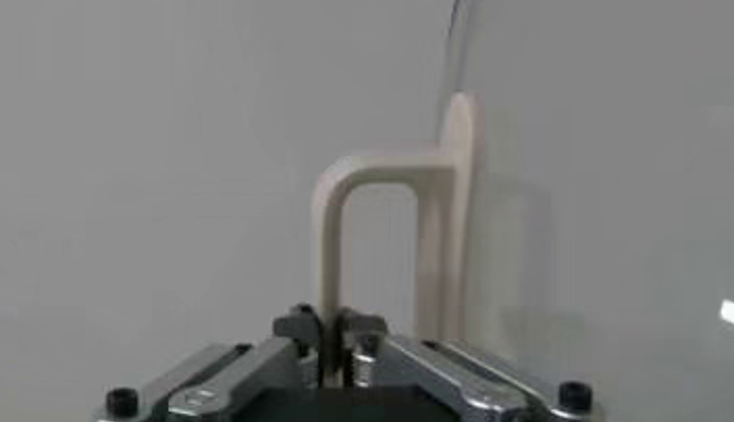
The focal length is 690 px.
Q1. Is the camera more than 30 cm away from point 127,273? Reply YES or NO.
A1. YES

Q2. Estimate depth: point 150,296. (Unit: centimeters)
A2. 56.4 cm

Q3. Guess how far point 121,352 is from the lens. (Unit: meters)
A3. 0.578 m

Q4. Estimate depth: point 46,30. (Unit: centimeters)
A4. 50.6 cm

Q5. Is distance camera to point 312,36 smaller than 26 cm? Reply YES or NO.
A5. NO

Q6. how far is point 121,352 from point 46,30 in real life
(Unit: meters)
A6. 0.277 m

